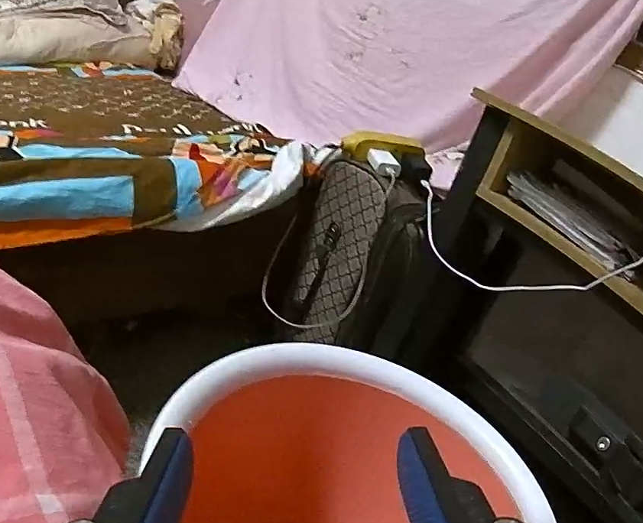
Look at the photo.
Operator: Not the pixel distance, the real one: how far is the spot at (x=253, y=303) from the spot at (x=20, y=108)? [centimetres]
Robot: 77.1 centimetres
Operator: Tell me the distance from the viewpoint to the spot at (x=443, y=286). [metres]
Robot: 0.766 metres
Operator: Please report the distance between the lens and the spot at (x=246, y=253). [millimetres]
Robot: 837 millimetres
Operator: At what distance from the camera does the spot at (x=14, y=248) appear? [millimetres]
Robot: 529 millimetres
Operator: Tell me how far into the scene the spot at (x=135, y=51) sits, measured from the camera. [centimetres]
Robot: 178.7 centimetres
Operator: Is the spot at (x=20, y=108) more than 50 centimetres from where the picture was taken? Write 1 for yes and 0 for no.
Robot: 1
